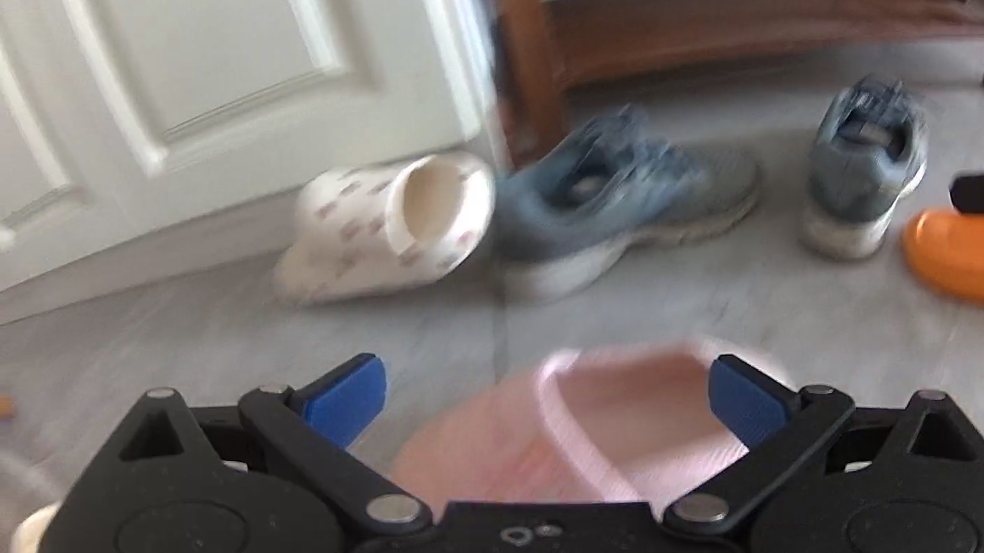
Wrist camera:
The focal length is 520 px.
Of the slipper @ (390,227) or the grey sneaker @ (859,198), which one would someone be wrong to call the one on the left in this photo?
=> the grey sneaker
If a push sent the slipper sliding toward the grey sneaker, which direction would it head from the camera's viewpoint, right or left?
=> right
